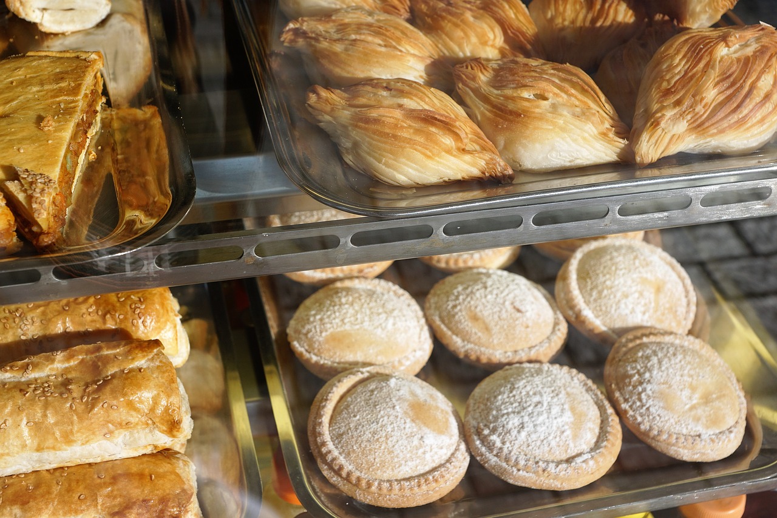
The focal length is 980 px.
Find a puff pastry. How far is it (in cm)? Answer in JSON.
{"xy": [405, 133], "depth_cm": 55.1}
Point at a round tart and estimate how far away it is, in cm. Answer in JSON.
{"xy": [541, 427], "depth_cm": 66.7}
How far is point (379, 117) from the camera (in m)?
0.558
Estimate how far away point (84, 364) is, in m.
0.596
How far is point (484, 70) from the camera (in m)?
0.590
